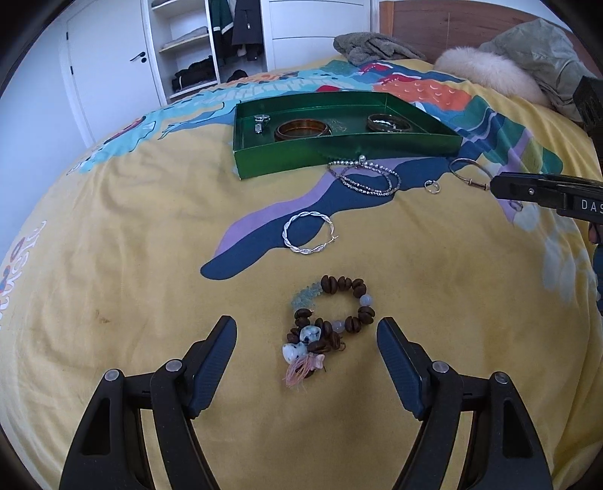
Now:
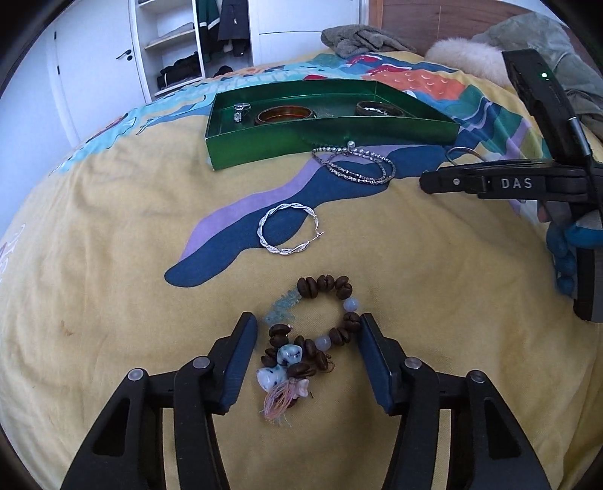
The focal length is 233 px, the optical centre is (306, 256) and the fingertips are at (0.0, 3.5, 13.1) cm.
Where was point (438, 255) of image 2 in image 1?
[435, 258]
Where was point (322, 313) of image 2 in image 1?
[339, 303]
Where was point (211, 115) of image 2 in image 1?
[235, 127]
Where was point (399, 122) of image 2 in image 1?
[406, 137]
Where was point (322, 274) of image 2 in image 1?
[341, 275]
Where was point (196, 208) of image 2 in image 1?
[226, 213]
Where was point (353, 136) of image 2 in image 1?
[364, 150]
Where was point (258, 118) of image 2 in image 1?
[278, 131]
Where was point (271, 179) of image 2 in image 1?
[292, 190]
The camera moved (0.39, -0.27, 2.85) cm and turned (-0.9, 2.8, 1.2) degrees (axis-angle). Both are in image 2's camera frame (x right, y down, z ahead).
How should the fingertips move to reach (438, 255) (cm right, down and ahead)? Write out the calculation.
In image 1: (435, 258)
Lens distortion: significant, but it mostly cancels in the depth
With the camera's turn undone = (435, 258) rotated by (0.9, -2.8, -1.2) degrees = (420, 252)
Disparity in x = 420 - 438 = -18 px
Pixels from centre = 420 - 306 = 114 px
Depth = (focal length · move right - pixels from centre · move ahead) / disparity = (233 · 0.39 - 114 · 2.85) / (-18) = (90.87 - 324.9) / (-18) = -234.03 / (-18) = 13.0 cm
Right of the camera ≈ 8.3 cm
Down from the camera ≈ -0.1 cm
From the fingertips = (right, down, depth) - fingertips = (8.3, -0.1, 13.0) - (0.0, 3.5, 13.1) = (8.3, -3.6, -0.1) cm
Is that point where the fingertips would close? no
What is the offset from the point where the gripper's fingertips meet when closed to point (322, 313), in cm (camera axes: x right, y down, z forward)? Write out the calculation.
In image 1: (339, 303)
Lens distortion: small
With the camera's turn undone = (339, 303) rotated by (0.9, -2.8, -1.2) degrees = (328, 298)
Disparity in y = 298 - 313 = -15 px
Pixels from centre = 298 - 256 = 42 px
Depth = (focal length · move down - pixels from centre · move ahead) / disparity = (233 · (-0.27) - 42 · 2.85) / (-15) = (-62.91 - 119.7) / (-15) = -182.61 / (-15) = 12.2 cm
Right of the camera = (x - centre x) · depth / focal length = (322 - 306) · 12.2 / 233 = 0.8 cm
Down from the camera = (y - centre y) · depth / focal length = (313 - 256) · 12.2 / 233 = 3.0 cm
From the fingertips = (right, down, depth) - fingertips = (0.8, 3.0, 12.2) - (0.0, 3.5, 13.1) = (0.8, -0.5, -0.9) cm
Is that point where the fingertips would close? yes
